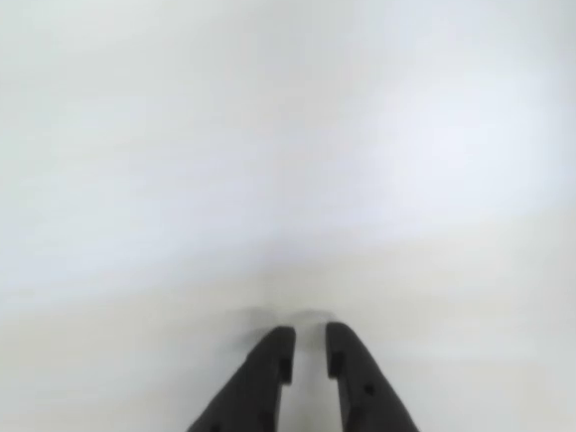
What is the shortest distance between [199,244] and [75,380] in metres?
0.07

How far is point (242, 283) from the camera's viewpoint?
0.12 m

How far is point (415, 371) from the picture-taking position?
0.12m

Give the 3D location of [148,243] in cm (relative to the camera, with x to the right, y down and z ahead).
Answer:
(-5.1, 1.0, 12.2)

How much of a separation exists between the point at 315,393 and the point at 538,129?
11.3 centimetres

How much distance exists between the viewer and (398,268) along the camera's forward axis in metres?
0.12

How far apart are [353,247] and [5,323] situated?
13.5cm

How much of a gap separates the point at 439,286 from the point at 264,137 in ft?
0.25

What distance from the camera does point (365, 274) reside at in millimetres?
118

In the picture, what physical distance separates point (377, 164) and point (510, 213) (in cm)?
4.4

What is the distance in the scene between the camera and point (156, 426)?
0.12 metres

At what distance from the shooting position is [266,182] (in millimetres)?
121

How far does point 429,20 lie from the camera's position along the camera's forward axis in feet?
0.40

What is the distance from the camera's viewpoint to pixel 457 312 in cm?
11.6

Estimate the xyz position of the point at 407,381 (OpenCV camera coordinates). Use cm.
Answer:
(3.9, 5.5, 11.6)

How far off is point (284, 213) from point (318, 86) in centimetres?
4.5

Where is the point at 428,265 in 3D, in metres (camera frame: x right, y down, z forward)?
(0.046, 0.017, 0.118)

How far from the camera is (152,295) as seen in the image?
4.77 inches
